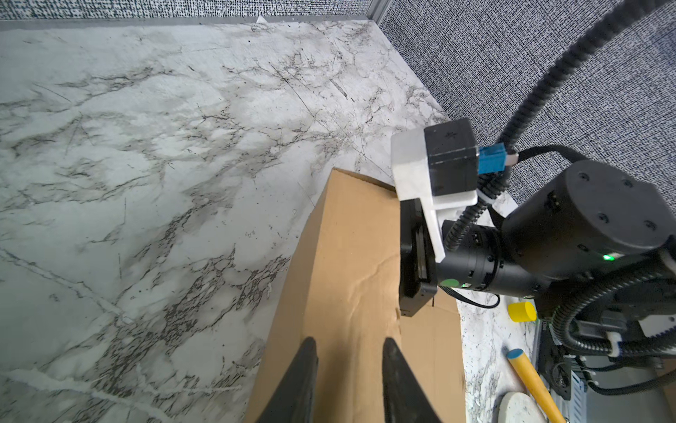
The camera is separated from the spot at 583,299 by 178 millimetres.
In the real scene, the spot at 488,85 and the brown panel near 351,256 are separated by 668 millimetres, point to point.
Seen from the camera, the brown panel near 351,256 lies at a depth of 123 millimetres.
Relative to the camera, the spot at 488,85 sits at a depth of 589 millimetres.
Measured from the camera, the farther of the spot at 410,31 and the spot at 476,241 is the spot at 410,31.
